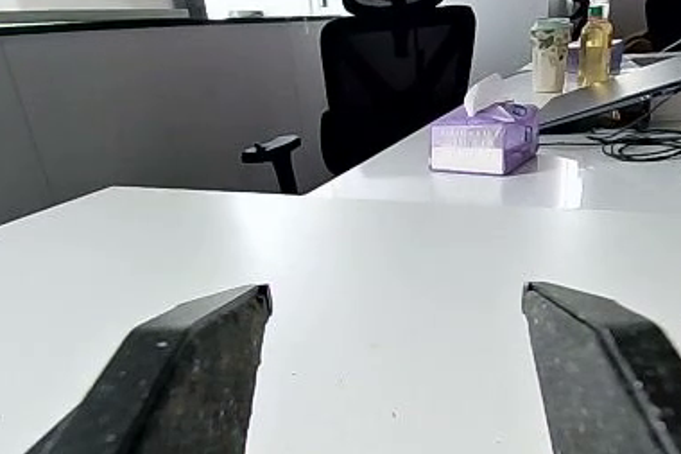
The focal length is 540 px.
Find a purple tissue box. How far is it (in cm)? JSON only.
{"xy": [497, 139], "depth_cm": 60.2}
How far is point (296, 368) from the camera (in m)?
0.29
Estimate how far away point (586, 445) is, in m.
0.07
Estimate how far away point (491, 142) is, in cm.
60.5
